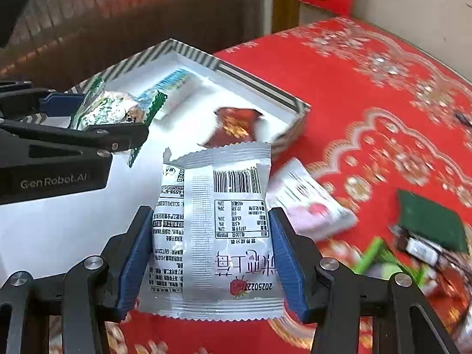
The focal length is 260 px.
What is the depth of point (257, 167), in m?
0.12
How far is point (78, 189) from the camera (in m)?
0.11
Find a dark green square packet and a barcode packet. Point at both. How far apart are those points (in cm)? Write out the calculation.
Dark green square packet: at (423, 217), depth ≈ 17.0 cm
Barcode packet: at (212, 262), depth ≈ 10.0 cm
Difference in the image plane ≈ 18.7 cm
Depth difference = 17.0 - 10.0 = 7.0 cm
Straight-line distance = sqrt(difference in the image plane^2 + depth difference^2) = sqrt(18.7^2 + 7.0^2) = 20.0 cm
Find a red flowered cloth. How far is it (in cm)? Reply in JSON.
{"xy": [382, 129], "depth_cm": 25.9}
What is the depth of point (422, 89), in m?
0.31
